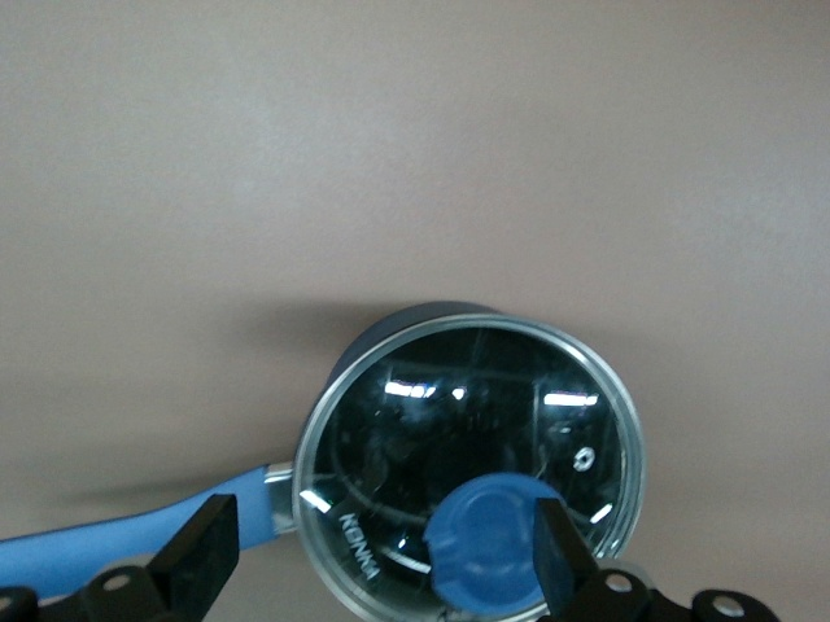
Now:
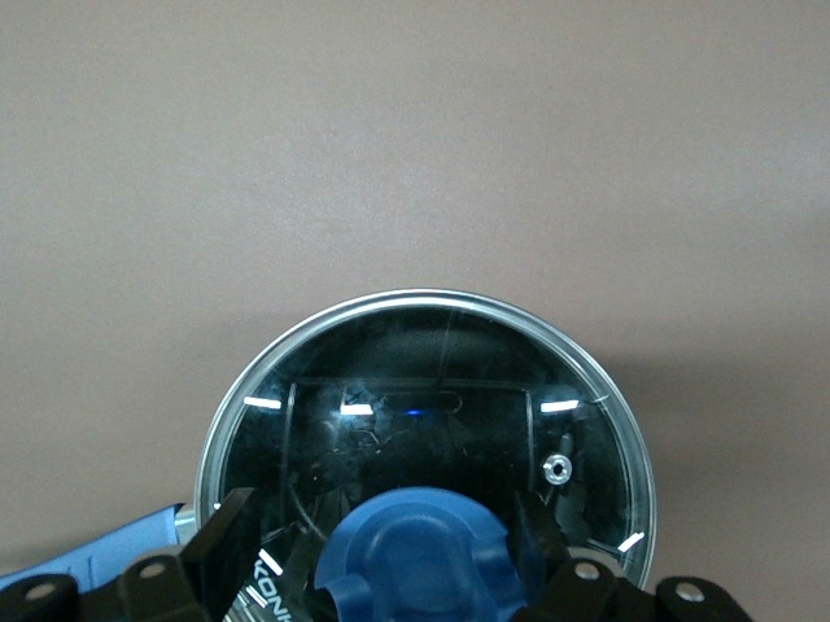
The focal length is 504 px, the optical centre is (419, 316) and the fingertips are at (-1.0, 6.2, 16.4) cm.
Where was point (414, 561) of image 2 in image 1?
[491, 518]
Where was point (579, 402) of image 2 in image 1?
[587, 399]
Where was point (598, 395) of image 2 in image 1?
[609, 398]
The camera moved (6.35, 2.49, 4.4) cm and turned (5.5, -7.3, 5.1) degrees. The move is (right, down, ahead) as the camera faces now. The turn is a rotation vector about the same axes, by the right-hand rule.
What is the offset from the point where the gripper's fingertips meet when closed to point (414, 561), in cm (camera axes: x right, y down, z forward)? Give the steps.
In image 1: (491, 518)
Lens distortion: small
With the camera's turn undone = (491, 518) rotated by (-5.5, 7.3, -5.1) degrees = (584, 573)
Shift in x = 584 − 414 = 170 px
Pixels from centre = 584 − 419 = 165 px
Depth = (focal length × move right − pixels from centre × move ahead) / shift = (504 × 6.35 − 165 × 4.4) / 170 = (3200.4 − 726) / 170 = 2474.4 / 170 = 14.6 cm
Right of the camera = (x − centre x) × depth / focal length = (414 − 419) × 14.6 / 504 = -0.1 cm
Down from the camera = (y − centre y) × depth / focal length = (561 − 316) × 14.6 / 504 = 7.1 cm
Offset = (right, down, depth) − fingertips = (-0.1, 7.1, 14.6) − (-1.0, 6.2, 16.4) = (0.9, 0.9, -1.8) cm
If I closed now, would that point be between the fingertips? yes
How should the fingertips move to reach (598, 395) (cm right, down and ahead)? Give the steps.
In image 1: (609, 398)
Lens distortion: small
With the camera's turn undone = (609, 398) rotated by (-5.5, 7.3, -5.1) degrees = (701, 433)
Shift in x = 701 − 598 = 103 px
Pixels from centre = 701 − 419 = 282 px
Depth = (focal length × move right − pixels from centre × move ahead) / shift = (504 × 6.35 − 282 × 4.4) / 103 = (3200.4 − 1240.8) / 103 = 1959.6 / 103 = 19.0 cm
Right of the camera = (x − centre x) × depth / focal length = (598 − 419) × 19.0 / 504 = 6.7 cm
Down from the camera = (y − centre y) × depth / focal length = (395 − 316) × 19.0 / 504 = 3.0 cm
Offset = (right, down, depth) − fingertips = (6.7, 3.0, 19.0) − (-1.0, 6.2, 16.4) = (7.7, -3.2, 2.6) cm
If I closed now, would that point be between the fingertips? no
